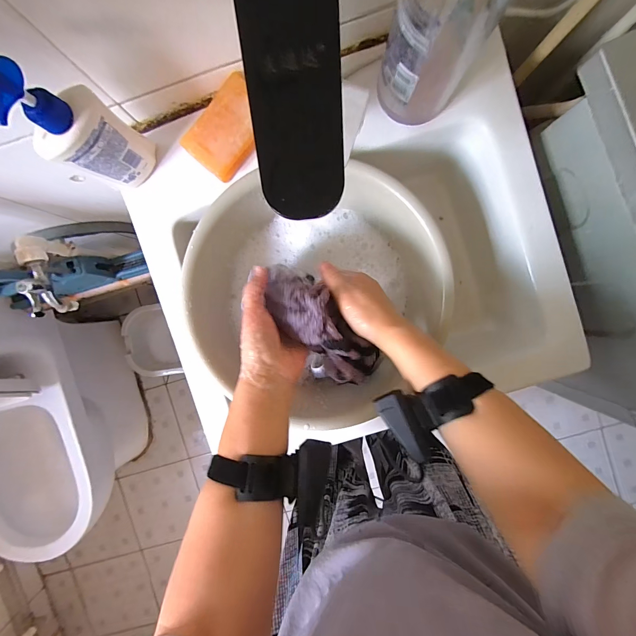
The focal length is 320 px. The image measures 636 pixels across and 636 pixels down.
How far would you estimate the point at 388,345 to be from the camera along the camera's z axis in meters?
0.324

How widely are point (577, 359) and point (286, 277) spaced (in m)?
0.376

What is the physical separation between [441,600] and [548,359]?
0.325 metres

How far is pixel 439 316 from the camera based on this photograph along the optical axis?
39.0 cm

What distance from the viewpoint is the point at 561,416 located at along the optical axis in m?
1.109

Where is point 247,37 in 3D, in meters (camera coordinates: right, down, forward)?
(-0.040, -0.160, 0.182)

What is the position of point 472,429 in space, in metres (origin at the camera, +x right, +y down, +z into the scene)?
(0.129, 0.093, 0.266)

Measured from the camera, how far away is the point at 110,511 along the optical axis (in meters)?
1.268

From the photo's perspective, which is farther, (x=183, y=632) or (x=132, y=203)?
(x=132, y=203)

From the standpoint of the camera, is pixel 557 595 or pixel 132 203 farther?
pixel 132 203

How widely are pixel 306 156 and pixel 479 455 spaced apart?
0.257 metres

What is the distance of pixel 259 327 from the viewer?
1.055ft

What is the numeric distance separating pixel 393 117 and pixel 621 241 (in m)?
0.295

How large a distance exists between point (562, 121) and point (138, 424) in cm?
144.7

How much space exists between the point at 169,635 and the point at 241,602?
0.159 feet

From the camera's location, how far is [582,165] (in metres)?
0.368

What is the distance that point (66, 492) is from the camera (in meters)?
1.007

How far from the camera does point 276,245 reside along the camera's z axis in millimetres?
483

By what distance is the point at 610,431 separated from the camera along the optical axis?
1.070 meters

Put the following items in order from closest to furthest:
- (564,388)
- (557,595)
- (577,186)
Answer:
(557,595) < (577,186) < (564,388)

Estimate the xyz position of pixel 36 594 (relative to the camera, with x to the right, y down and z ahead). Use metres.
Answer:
(-1.107, 1.086, 1.251)

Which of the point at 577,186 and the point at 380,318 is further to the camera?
the point at 577,186

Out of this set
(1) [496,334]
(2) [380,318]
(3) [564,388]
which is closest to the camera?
(2) [380,318]
